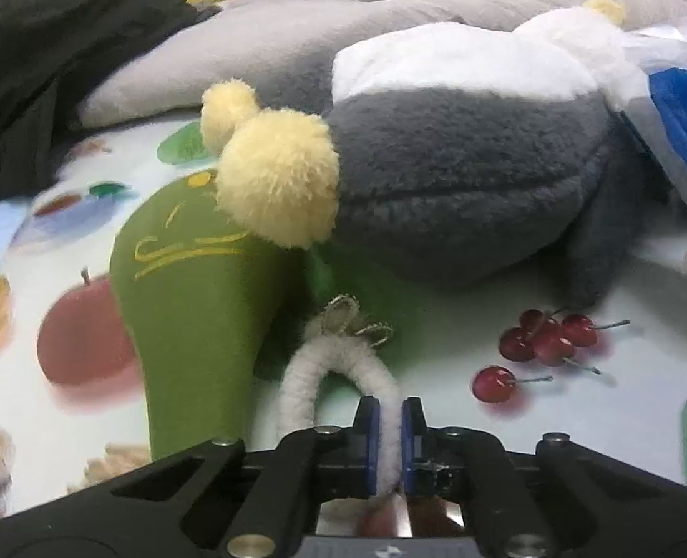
Operator: What is the distance between the camera and the spot at pixel 87,164, in m?
Robot: 0.390
Operator: Is the distance from the camera to the spot at pixel 332,515 smaller than the distance from the camera to the green felt gourd-shaped toy @ 193,307?
Robot: yes
Operator: Which has the larger distance to the camera, the fruit-print sheet @ 578,406 or the spot at pixel 217,433?
Robot: fruit-print sheet @ 578,406
Operator: Which one is less deep in the scene, the spot at pixel 257,103 or the spot at pixel 60,212?
Robot: spot at pixel 257,103
Operator: how far is the fruit-print sheet @ 578,406 from the green felt gourd-shaped toy @ 193,307 in real life
[m]
Robot: 0.157
